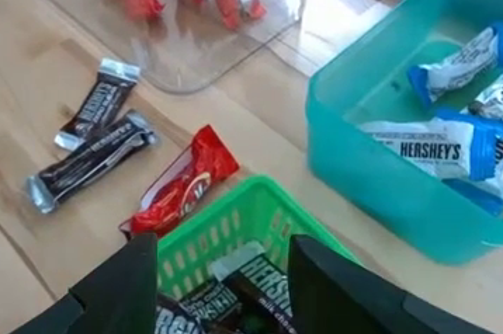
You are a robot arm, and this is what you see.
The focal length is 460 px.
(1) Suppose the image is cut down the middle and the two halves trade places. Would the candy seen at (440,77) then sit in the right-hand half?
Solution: no
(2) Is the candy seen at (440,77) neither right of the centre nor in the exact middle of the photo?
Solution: no
